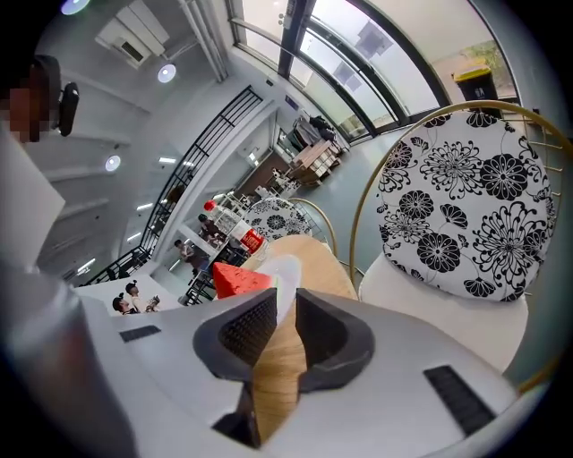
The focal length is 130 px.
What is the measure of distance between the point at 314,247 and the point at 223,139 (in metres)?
4.43

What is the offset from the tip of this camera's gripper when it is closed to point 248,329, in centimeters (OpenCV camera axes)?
(-1.7, 1.4, -3.6)

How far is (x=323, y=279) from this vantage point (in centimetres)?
16.3

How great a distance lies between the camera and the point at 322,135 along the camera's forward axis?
101.78 inches

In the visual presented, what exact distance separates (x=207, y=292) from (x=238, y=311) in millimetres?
3916

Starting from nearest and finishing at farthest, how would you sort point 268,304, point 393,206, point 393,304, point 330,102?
point 268,304 < point 393,304 < point 393,206 < point 330,102

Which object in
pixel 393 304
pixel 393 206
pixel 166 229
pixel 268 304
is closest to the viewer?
pixel 268 304

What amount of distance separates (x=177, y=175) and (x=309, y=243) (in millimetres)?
5158

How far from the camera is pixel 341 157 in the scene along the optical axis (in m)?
2.82

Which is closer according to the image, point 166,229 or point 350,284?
point 350,284

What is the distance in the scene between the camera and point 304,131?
2.86 m

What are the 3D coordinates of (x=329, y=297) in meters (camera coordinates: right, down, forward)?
(0.030, 0.052, 0.086)

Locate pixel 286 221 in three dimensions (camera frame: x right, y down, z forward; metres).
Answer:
(-0.003, -0.010, 0.671)

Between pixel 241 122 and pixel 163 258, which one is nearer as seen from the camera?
pixel 241 122

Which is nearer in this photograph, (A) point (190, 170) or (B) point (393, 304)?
(B) point (393, 304)

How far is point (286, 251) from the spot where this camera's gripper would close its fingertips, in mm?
195

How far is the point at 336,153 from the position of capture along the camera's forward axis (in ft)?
8.65

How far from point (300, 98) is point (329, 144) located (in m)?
1.30

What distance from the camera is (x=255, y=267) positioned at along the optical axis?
1.231ft

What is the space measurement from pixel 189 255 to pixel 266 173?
4.14 metres

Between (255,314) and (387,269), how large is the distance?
13.63 inches

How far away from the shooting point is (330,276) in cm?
15.7

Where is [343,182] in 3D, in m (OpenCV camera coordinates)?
(0.930, -0.681, 2.075)

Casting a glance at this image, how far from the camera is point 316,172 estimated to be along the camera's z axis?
255.6 centimetres

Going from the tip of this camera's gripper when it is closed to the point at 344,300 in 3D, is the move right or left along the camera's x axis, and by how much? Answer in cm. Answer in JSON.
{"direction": "right", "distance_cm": 4.6}

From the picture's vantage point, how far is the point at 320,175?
2.60m

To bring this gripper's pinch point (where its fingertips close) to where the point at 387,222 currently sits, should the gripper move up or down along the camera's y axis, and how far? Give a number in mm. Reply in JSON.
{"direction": "up", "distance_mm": 56}
